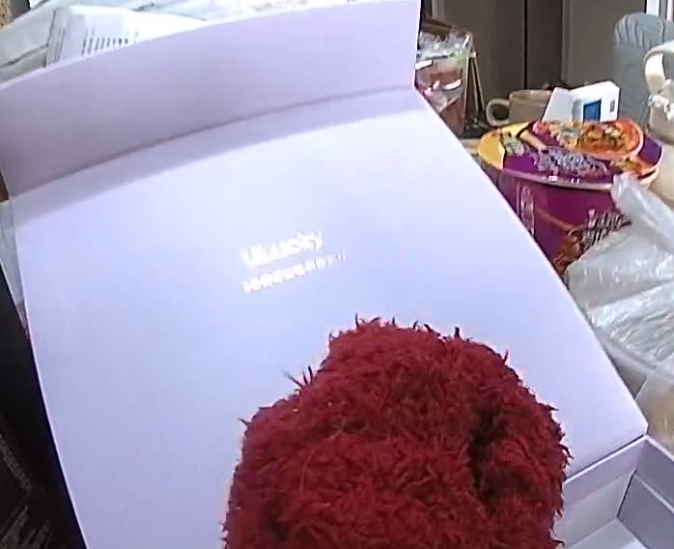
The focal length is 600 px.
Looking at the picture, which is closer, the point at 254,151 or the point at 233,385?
the point at 233,385

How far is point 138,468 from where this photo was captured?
19.2 centimetres

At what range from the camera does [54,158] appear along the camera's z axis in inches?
10.22

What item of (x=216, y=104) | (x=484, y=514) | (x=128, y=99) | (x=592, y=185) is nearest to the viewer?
(x=484, y=514)

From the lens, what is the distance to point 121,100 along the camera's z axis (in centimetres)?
26.1

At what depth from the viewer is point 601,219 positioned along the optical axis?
363mm

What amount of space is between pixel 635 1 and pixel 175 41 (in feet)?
6.23

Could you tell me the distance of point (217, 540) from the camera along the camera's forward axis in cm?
18.1

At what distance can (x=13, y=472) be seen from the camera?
0.667 ft

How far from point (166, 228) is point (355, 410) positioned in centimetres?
18.6

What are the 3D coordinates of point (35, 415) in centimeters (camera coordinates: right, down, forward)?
(-12.5, 5.1, 21.7)

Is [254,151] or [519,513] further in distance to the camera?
[254,151]

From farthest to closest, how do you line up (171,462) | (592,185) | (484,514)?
(592,185)
(171,462)
(484,514)

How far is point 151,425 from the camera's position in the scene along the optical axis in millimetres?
201

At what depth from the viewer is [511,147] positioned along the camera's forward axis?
42.1 centimetres

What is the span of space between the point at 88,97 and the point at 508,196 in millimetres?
271

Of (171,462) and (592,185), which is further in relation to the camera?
(592,185)

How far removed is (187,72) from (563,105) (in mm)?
414

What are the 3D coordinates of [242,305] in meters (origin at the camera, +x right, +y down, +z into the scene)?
(-0.037, 0.012, 0.233)

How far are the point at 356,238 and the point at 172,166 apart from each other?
95 millimetres

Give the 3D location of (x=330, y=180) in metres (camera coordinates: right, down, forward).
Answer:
(-0.003, -0.044, 0.276)

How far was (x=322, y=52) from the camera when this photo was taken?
294mm

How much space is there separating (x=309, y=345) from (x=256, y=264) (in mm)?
43
